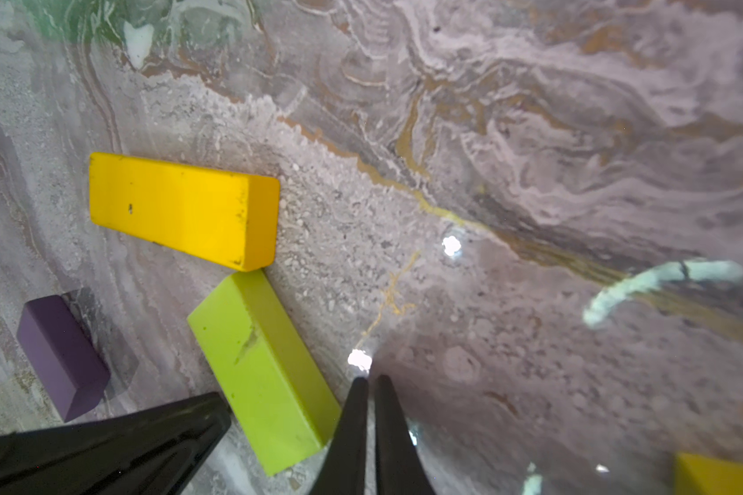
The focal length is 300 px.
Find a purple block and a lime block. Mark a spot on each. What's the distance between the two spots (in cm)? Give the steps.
Purple block: pixel (61, 355), depth ≈ 15.8 cm
Lime block: pixel (264, 369), depth ≈ 9.8 cm
Gap in the image plane ≈ 13.1 cm
Depth gap = 15.8 - 9.8 = 6.0 cm
Straight-line distance = sqrt(gap in the image plane^2 + depth gap^2) = sqrt(13.1^2 + 6.0^2) = 14.4 cm
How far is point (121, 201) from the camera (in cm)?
12.1
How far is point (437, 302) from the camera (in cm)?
8.8
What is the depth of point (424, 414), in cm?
9.3
